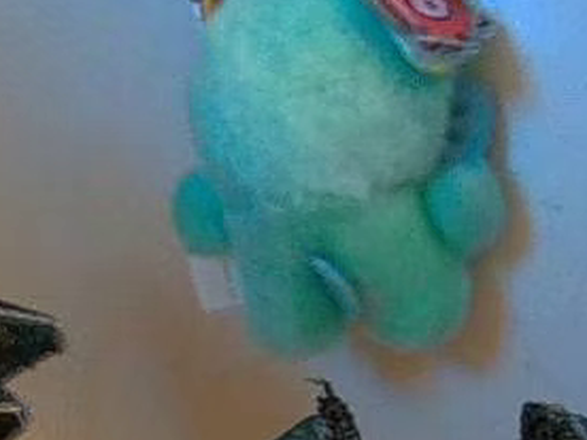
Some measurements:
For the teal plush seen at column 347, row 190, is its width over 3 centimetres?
yes
